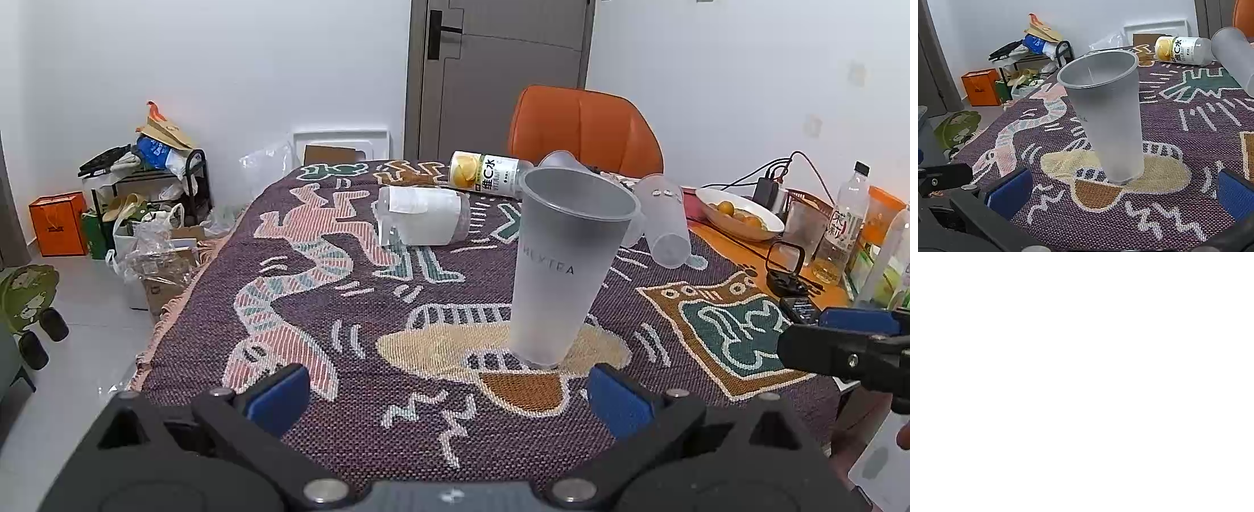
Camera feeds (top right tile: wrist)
**Question:** Need depth of the cup near [1105, 116] from the camera.
**Answer:** roughly 27.8 cm

**Question:** I'm curious how wide the toppled bottle near [1185, 50] is.
**Answer:** roughly 5.9 cm

**Question:** Between the toppled bottle near [1185, 50] and the cup near [1105, 116], how far is it?
**Answer:** roughly 36.1 cm

